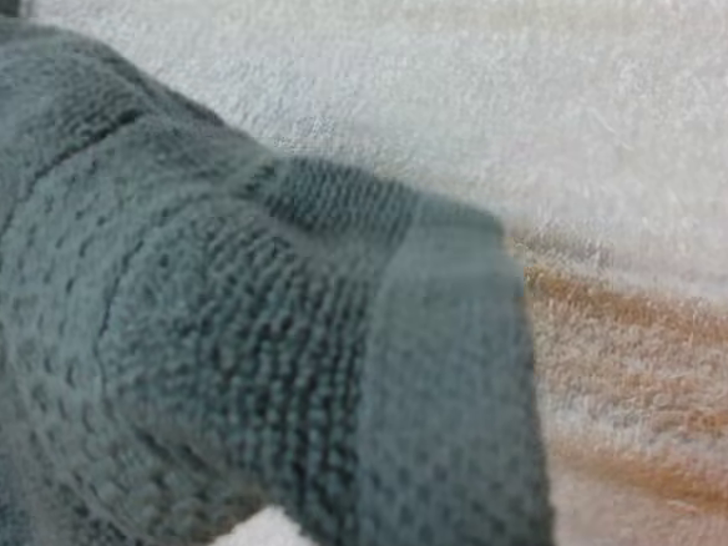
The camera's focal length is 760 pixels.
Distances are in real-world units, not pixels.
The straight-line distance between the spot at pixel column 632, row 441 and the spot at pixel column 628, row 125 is 140 millimeters.
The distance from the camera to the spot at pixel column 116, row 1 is 438 millimeters.
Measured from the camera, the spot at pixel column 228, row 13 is 414 millimeters away.
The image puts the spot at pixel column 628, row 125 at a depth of 341 millimeters.
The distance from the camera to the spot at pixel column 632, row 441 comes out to 318 millimeters.
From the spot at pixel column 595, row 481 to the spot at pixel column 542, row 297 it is 82 millimeters.
